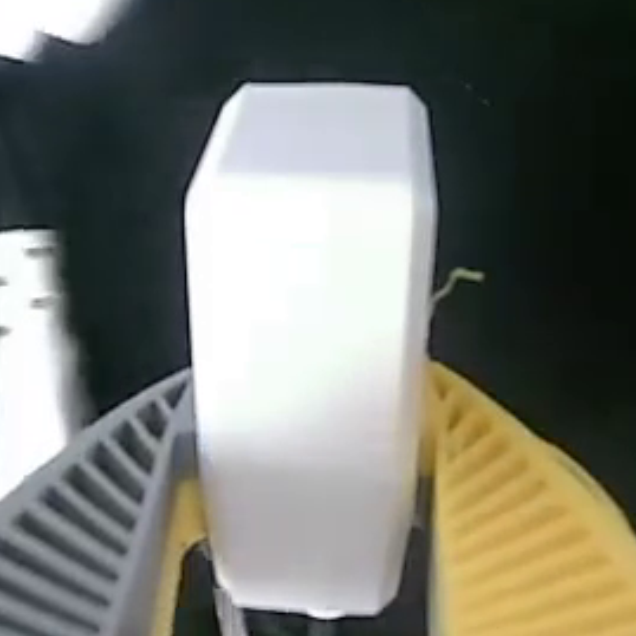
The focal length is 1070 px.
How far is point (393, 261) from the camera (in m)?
0.101
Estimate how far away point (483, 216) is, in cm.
16.1
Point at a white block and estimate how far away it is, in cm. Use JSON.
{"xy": [308, 275], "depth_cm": 10.3}
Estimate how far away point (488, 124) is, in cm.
16.1
